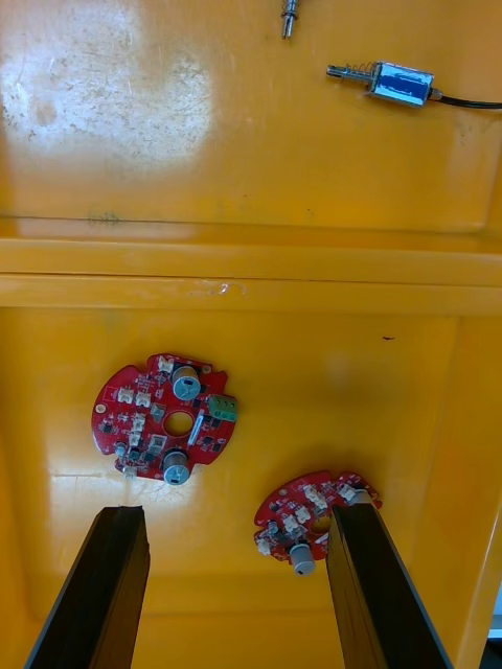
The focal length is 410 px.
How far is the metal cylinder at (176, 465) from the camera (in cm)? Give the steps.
Actual span ≈ 2.0 cm
Edge pixels: (176, 452), (176, 484)
Apparent span = 484 − 452 = 32 px
Depth = focal length × actual span / apparent span = 410 × 2.0 / 32 = 25.6 cm
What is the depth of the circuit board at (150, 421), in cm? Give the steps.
Actual span ≈ 8.8 cm
Edge pixels: (95, 440), (226, 395)
Apparent span = √((226 − 95)² + (440 − 395)²) = 139 px
Depth = focal length × actual span / apparent span = 410 × 8.8 / 139 = 26.0 cm
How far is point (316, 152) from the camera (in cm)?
23.1
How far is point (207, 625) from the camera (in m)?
0.325
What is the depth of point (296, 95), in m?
0.222
